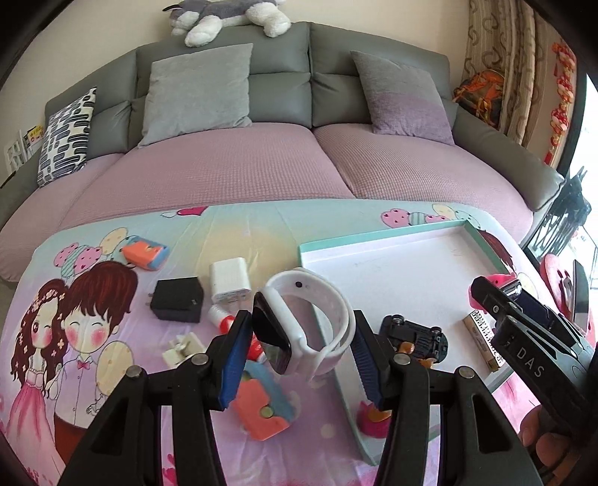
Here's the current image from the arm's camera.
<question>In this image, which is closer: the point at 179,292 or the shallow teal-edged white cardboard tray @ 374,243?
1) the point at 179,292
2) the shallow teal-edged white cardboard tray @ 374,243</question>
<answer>1)</answer>
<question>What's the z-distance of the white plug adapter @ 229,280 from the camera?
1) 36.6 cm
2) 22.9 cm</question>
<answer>2)</answer>
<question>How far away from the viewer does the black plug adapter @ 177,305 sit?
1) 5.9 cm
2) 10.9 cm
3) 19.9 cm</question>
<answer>3)</answer>
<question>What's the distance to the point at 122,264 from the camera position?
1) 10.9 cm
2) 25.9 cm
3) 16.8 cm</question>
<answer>2)</answer>
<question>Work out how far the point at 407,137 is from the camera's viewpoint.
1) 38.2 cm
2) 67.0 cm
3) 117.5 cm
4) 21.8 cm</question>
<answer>2)</answer>
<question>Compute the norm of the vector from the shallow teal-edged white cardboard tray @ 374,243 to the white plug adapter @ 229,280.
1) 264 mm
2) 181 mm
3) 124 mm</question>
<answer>2)</answer>
